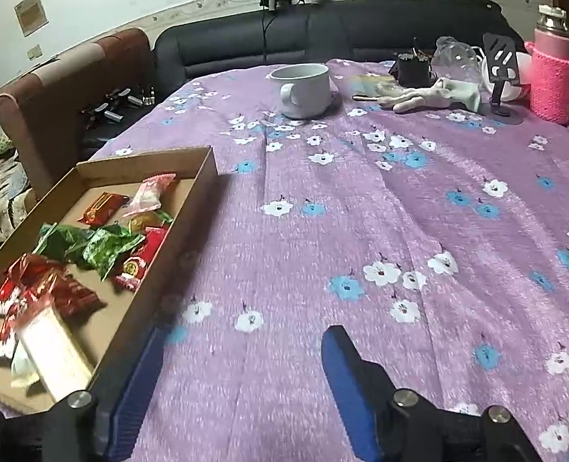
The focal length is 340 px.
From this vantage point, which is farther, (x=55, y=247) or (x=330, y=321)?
(x=55, y=247)

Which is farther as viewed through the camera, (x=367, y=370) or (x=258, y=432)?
(x=258, y=432)

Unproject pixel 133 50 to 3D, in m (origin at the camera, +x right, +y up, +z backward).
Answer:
(-0.796, 1.011, -1.518)

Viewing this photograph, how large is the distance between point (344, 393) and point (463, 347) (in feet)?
0.440

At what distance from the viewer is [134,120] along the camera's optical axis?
1320 mm

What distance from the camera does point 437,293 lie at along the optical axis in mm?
214

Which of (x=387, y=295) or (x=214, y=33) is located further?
(x=214, y=33)

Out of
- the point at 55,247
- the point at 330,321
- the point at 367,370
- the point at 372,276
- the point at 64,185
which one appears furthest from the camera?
the point at 64,185

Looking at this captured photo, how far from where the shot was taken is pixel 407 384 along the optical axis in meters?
0.169

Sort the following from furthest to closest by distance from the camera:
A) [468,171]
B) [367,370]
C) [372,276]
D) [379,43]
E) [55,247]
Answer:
[379,43] → [468,171] → [55,247] → [372,276] → [367,370]

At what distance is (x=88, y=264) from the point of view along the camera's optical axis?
27.1cm

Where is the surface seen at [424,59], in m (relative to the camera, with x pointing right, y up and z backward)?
(0.248, 0.294, -0.490)

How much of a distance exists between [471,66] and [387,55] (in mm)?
952

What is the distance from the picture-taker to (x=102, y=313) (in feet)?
0.748

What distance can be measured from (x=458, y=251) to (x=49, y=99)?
1.477 meters

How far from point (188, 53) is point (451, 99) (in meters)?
1.428

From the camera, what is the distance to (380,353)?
0.189 metres

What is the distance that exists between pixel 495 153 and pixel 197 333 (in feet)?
1.226

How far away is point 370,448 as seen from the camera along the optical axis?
6.4cm

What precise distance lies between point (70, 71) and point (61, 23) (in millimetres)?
1014

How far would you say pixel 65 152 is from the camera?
1.201 metres

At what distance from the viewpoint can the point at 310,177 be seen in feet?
1.113

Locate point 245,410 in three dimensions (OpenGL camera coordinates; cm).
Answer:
(-2.0, -10.1, -17.0)
